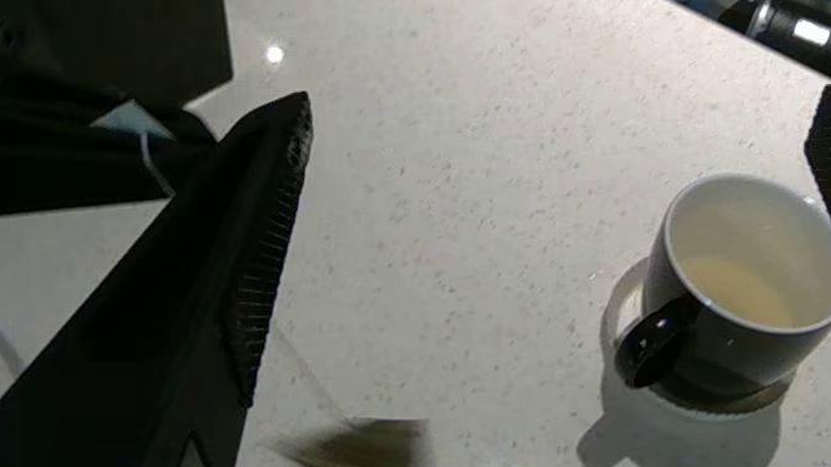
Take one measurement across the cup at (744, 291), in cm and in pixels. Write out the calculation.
True span ≈ 10.5 cm
Opposite edges: (708, 396), (782, 186)
Span in pixels = sqrt((782 - 708)^2 + (396 - 186)^2) = 223 px
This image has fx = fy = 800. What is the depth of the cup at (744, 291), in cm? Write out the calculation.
Distance from the camera = focal length * true span / span in pixels = 800 * 10.5 / 223 = 37.7 cm
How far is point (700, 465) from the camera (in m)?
0.385
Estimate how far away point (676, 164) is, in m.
0.521
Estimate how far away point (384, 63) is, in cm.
55.4
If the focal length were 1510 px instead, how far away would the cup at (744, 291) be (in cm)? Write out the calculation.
Distance from the camera = focal length * true span / span in pixels = 1510 * 10.5 / 223 = 71.1 cm
